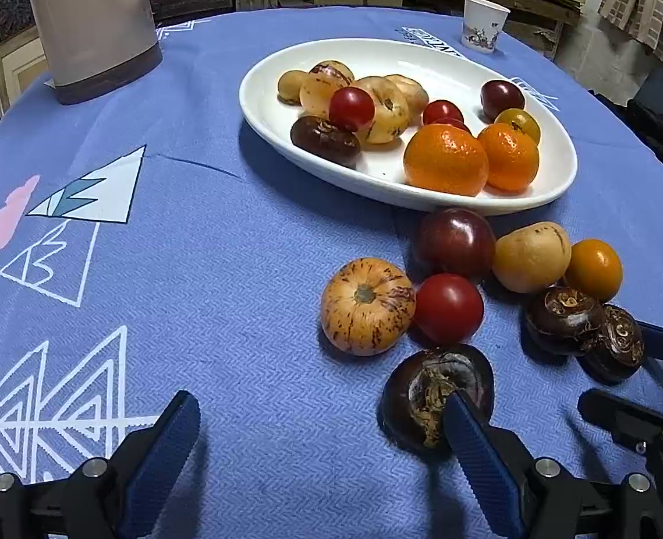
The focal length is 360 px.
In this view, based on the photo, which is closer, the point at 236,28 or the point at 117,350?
the point at 117,350

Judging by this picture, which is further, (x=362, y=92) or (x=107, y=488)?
(x=362, y=92)

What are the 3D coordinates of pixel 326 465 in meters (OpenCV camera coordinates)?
(-0.001, 0.076, 0.124)

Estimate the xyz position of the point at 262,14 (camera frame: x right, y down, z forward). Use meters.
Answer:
(-0.115, -0.448, 0.501)

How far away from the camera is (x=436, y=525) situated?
10.8 cm

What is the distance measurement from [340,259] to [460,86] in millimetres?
250

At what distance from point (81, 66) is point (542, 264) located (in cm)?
49.2

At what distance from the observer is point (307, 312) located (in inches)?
6.50

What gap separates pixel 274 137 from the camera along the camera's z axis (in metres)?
0.186

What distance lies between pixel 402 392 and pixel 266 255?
10.0 cm

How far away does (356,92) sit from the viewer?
19.0 cm

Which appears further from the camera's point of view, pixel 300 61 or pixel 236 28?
pixel 236 28

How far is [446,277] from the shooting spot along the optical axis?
0.147 m

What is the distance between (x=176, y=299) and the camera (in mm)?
166

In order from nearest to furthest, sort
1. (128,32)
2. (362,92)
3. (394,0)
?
(362,92)
(128,32)
(394,0)

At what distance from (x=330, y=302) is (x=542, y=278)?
10.0 cm

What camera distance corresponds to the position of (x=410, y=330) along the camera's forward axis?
160 mm

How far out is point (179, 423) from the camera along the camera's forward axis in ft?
0.309

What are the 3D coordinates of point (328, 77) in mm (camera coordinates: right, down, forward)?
(-1, -131, 220)

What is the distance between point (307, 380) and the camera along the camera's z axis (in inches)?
5.74

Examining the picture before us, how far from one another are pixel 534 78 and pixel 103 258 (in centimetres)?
54.8

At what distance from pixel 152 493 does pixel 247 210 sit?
16.3 cm

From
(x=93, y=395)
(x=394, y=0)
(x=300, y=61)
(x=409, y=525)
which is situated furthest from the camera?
(x=394, y=0)
